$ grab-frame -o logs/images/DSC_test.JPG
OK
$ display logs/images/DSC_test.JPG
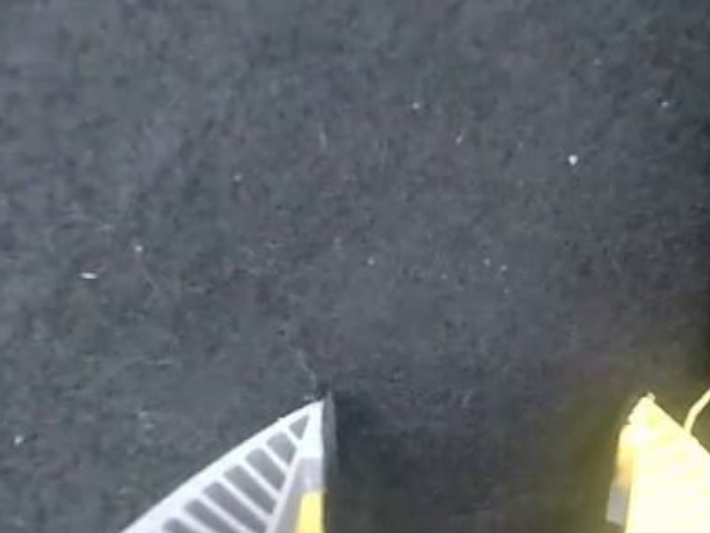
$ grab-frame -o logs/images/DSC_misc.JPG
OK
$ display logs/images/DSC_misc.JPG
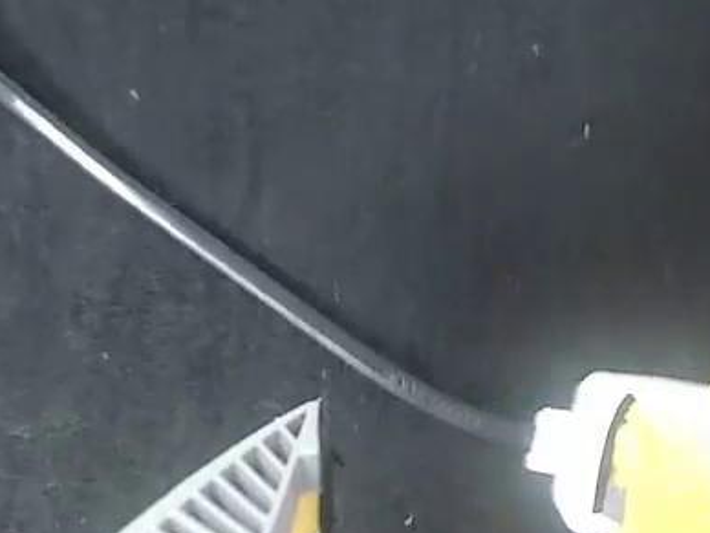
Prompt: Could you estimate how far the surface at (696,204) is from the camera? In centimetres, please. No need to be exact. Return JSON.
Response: {"value_cm": 16}

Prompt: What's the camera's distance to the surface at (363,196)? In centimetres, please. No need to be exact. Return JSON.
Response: {"value_cm": 16}

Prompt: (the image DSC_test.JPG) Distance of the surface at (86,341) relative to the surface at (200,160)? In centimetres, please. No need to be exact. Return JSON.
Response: {"value_cm": 3}

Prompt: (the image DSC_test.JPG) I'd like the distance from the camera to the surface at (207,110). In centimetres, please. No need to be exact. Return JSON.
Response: {"value_cm": 11}

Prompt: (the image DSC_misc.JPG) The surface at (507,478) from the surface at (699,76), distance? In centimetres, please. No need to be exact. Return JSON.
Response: {"value_cm": 9}

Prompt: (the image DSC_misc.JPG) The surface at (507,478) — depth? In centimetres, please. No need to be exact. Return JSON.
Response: {"value_cm": 17}

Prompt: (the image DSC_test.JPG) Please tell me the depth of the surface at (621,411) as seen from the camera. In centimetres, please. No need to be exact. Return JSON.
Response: {"value_cm": 12}

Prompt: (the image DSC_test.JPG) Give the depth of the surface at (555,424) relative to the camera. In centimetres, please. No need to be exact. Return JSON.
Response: {"value_cm": 12}

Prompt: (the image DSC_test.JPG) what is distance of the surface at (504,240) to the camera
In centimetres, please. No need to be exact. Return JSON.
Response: {"value_cm": 11}

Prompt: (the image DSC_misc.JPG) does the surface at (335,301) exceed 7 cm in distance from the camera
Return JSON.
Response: {"value": true}

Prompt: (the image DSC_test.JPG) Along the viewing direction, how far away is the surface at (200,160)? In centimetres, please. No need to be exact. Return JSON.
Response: {"value_cm": 11}

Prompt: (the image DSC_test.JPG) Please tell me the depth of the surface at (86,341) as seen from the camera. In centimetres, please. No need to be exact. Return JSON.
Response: {"value_cm": 11}

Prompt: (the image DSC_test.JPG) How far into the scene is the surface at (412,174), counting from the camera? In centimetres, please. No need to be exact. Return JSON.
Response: {"value_cm": 11}

